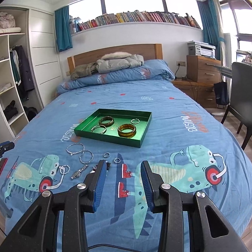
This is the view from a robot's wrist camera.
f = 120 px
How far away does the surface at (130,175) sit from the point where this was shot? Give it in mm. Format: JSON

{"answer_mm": 322}

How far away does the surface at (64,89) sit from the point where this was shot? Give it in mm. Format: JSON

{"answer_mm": 1413}

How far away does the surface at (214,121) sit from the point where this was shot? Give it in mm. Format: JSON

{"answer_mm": 506}

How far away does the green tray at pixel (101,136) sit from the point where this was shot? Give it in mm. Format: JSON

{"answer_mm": 446}

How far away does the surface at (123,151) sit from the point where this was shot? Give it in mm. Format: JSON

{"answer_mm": 396}

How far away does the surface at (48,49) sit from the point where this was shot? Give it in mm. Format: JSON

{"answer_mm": 1367}

